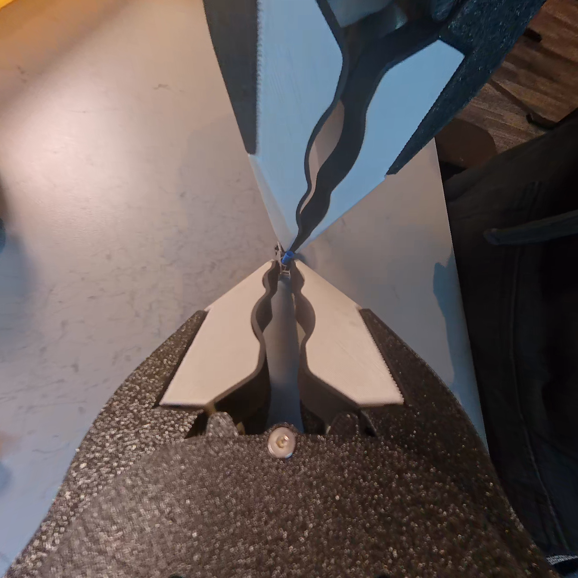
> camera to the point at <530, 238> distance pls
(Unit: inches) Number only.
5.8
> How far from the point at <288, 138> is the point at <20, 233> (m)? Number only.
0.155
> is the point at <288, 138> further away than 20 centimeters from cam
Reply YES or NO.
NO.
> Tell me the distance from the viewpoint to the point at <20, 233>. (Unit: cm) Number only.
13.2
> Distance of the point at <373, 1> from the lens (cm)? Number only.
7.9
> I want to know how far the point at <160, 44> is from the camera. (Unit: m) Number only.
0.196
